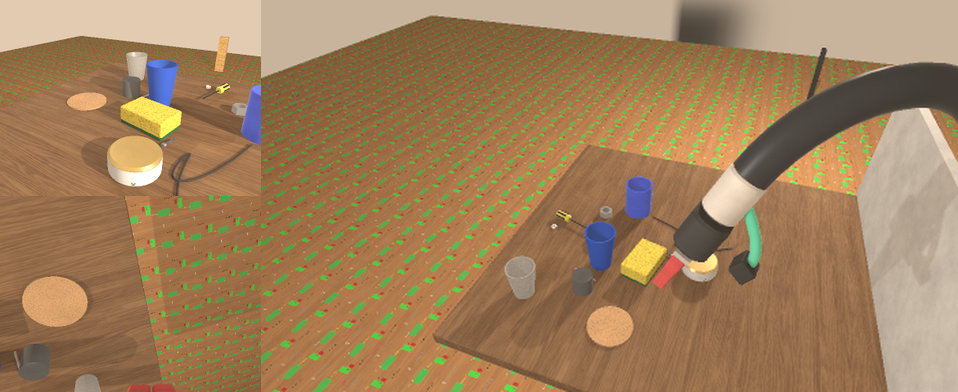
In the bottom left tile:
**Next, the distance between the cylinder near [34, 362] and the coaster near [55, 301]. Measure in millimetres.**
Approximately 111 millimetres.

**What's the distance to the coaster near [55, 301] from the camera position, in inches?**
Approximately 15.8 inches.

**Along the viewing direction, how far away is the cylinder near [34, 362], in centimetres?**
Approximately 40.7 centimetres.

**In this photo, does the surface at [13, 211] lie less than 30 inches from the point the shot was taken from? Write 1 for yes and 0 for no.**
1

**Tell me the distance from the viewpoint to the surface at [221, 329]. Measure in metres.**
Approximately 1.772 metres.

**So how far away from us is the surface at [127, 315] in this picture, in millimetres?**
Approximately 451 millimetres.

